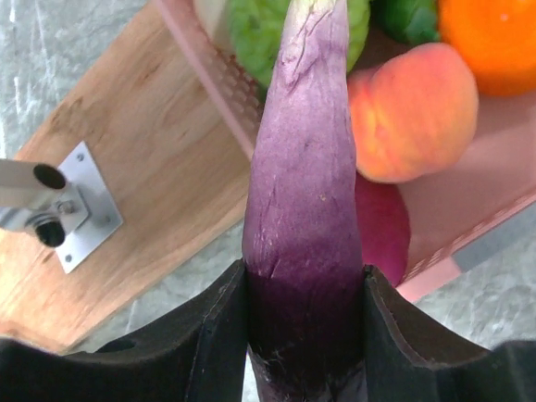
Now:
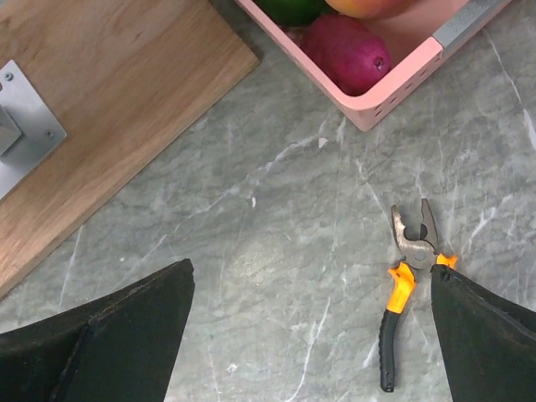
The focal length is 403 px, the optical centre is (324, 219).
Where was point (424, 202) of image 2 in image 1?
hidden
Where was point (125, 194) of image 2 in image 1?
[170, 281]
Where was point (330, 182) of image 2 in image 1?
hidden
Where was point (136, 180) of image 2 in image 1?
[179, 270]
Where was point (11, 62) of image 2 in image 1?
[82, 143]
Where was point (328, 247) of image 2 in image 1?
hidden
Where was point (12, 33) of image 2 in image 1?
[84, 113]
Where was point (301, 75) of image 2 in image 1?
hidden
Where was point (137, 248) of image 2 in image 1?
hidden
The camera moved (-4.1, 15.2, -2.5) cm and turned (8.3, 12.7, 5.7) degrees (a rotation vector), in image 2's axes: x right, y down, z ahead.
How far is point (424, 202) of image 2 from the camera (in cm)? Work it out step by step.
Match in image 1: hidden, so can't triangulate
Depth ≈ 29.6 cm
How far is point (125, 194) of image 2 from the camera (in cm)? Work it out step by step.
Match in image 1: (170, 281)
Lens distortion: small
Corrected for the turn = (170, 281) rotated by (-8.3, -12.7, -5.7) degrees = (59, 377)
Shift in y = 377 - 194 = 183 px
Pixels from centre = 377 - 219 = 158 px
Depth = (focal length * move down - pixels from centre * move ahead) / shift = (403 * 15.2 - 158 * (-2.5)) / 183 = (6125.6 - (-395)) / 183 = 6520.6 / 183 = 35.6 cm
